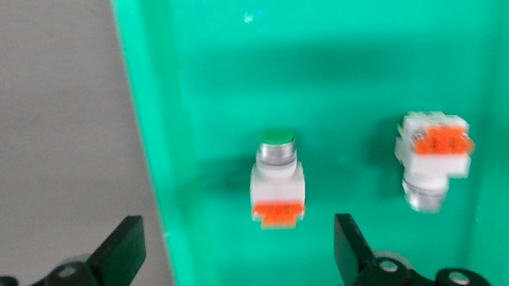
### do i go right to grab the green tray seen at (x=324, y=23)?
yes

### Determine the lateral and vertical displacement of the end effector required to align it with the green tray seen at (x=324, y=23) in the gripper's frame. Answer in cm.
5.1 cm to the right, then 11.6 cm up

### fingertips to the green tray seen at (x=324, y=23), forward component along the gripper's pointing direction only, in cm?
5.7 cm

